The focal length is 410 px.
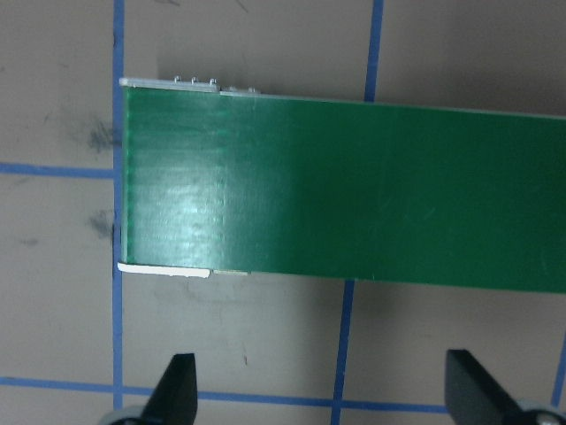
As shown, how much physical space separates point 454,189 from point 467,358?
0.761 ft

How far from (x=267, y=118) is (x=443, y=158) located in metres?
0.149

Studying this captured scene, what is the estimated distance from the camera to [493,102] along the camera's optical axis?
0.398 metres

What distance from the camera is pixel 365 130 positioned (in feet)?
1.099

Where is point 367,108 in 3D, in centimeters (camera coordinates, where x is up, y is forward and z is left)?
(8.4, 33.1, -6.5)

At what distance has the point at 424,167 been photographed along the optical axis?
0.340 m

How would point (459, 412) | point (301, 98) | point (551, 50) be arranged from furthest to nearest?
point (551, 50) → point (301, 98) → point (459, 412)

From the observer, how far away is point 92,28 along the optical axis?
0.388 meters

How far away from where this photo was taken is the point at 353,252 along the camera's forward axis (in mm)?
350

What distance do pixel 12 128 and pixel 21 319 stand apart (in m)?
0.199

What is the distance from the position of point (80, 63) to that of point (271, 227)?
247 mm

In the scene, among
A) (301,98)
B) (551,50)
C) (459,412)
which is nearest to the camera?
(459,412)

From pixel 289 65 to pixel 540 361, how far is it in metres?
0.408

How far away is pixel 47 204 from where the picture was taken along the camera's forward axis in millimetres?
414

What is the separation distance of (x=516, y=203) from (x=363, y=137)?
0.467 feet

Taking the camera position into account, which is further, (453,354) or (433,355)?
(433,355)

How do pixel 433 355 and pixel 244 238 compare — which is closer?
pixel 244 238

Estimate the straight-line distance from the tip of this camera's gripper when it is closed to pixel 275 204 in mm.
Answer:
196

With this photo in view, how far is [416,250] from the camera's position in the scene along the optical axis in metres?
0.350

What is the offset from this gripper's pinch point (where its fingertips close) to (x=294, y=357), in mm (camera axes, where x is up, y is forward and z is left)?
(-97, 278, 4)

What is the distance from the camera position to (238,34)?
38.9 centimetres

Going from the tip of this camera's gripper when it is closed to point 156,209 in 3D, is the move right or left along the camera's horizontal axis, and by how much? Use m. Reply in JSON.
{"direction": "left", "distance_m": 0.122}

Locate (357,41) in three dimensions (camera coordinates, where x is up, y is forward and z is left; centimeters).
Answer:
(16.2, 38.9, -6.7)

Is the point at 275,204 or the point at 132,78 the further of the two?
the point at 132,78

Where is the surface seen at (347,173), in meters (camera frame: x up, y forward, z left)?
(0.032, 0.340, -0.050)

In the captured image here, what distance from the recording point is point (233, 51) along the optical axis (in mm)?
391

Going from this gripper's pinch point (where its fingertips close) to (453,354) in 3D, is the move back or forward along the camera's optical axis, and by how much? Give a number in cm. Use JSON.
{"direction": "back", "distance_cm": 2.1}
